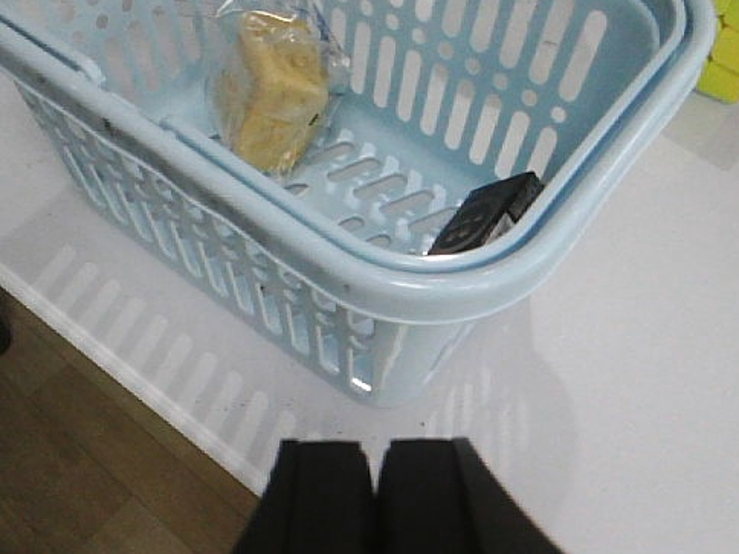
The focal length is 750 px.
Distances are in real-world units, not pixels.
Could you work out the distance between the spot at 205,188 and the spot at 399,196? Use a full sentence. The estimated distance from the spot at 399,196 to the spot at 205,188 is 24.0 centimetres.
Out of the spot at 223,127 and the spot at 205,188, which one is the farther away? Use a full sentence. Looking at the spot at 223,127 and the spot at 205,188, the one further back is the spot at 223,127.
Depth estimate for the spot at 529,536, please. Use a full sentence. In camera coordinates, the spot at 529,536 has a depth of 8.7 centimetres.
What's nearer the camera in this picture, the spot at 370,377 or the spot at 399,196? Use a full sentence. Of the spot at 370,377 and the spot at 399,196, the shallower in depth is the spot at 370,377.
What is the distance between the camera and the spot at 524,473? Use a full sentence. The spot at 524,473 appears at a camera distance of 39.9 centimetres.
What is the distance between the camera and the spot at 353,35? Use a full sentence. In this image, the depth of the spot at 353,35 is roughly 47.4 centimetres.
